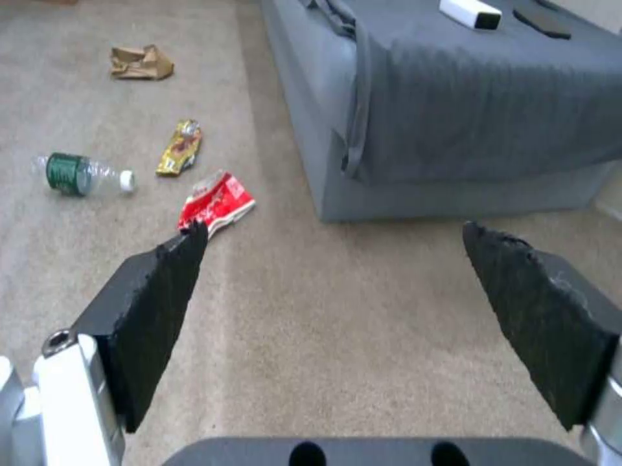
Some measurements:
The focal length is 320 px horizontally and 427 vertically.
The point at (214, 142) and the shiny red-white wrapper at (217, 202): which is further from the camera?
point at (214, 142)
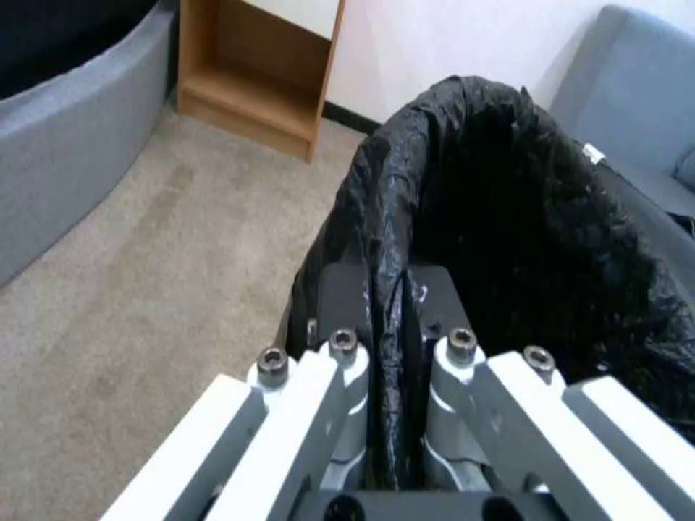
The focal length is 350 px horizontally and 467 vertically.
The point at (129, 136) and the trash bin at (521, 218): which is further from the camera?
point at (129, 136)
